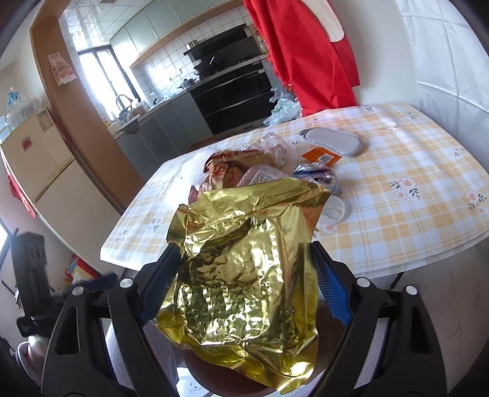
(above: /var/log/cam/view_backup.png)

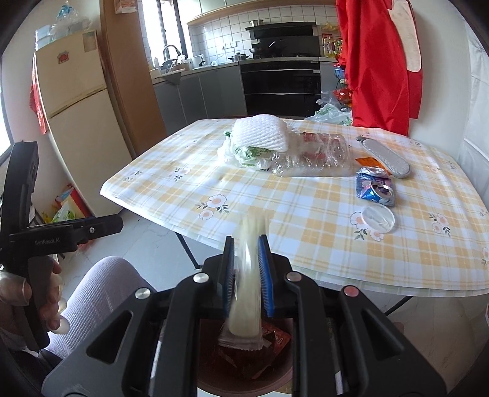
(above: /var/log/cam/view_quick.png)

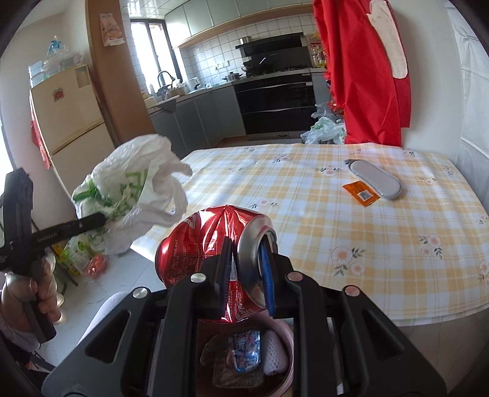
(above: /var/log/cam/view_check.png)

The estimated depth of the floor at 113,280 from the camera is 92.5 centimetres.
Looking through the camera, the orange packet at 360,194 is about 37.7 centimetres away.
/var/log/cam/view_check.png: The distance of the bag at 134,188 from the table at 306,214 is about 32.7 centimetres.
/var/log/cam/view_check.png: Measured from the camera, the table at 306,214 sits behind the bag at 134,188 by 18.5 centimetres.
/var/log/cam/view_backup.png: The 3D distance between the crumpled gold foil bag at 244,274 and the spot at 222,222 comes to 3.5 centimetres.
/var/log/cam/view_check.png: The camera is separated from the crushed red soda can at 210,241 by 13.0 centimetres.
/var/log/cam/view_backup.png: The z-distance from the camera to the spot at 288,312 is 8.8 centimetres.
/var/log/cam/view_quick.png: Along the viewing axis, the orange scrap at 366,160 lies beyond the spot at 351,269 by 16.8 centimetres.
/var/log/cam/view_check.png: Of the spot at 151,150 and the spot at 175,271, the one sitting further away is the spot at 151,150.
